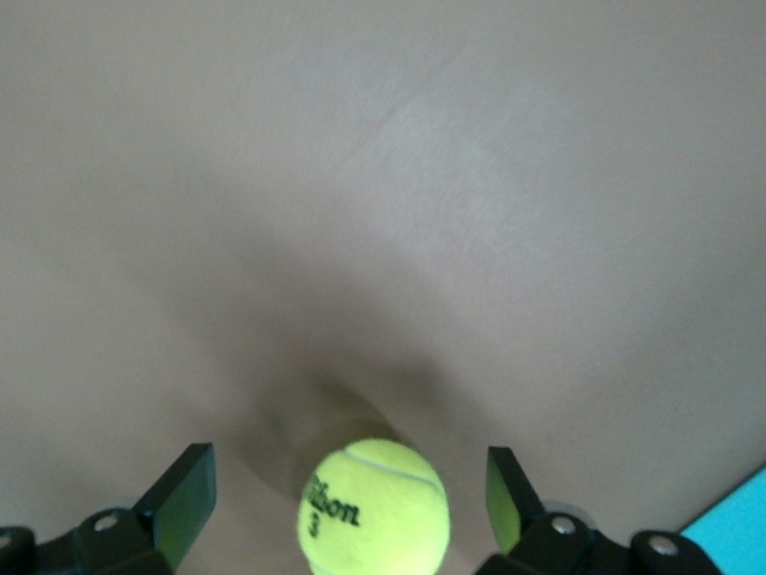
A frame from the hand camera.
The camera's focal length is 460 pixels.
In image space from the wrist cam, does the gripper go up or down toward the tennis ball?
down

